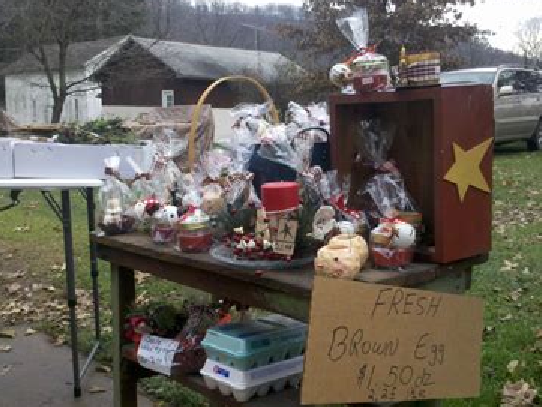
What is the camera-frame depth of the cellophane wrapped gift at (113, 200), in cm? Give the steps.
Edges: (115, 155), (115, 234)
Real size parallel to the image plane ≈ 30.6 cm
Size in pixels = 234 - 155 = 79 px
Focal length ≈ 680 px
Distance from the camera = focal length · real size / size in pixels = 680 · 30.6 / 79 = 263.4 cm
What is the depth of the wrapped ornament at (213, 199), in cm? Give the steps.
Edges: (212, 182), (212, 216)
Real size parallel to the image plane ≈ 11.3 cm
Size in pixels = 216 - 182 = 34 px
Distance from the camera = focal length · real size / size in pixels = 680 · 11.3 / 34 = 226.0 cm
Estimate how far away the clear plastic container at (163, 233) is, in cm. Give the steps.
Edges: (151, 232), (175, 232)
Real size parallel to the image plane ≈ 8.4 cm
Size in pixels = 175 - 151 = 24 px
Distance from the camera = focal length · real size / size in pixels = 680 · 8.4 / 24 = 238.0 cm
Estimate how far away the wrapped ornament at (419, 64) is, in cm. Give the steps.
Edges: (397, 66), (440, 66)
Real size parallel to the image plane ≈ 12.1 cm
Size in pixels = 440 - 397 = 43 px
Distance from the camera = focal length · real size / size in pixels = 680 · 12.1 / 43 = 191.3 cm
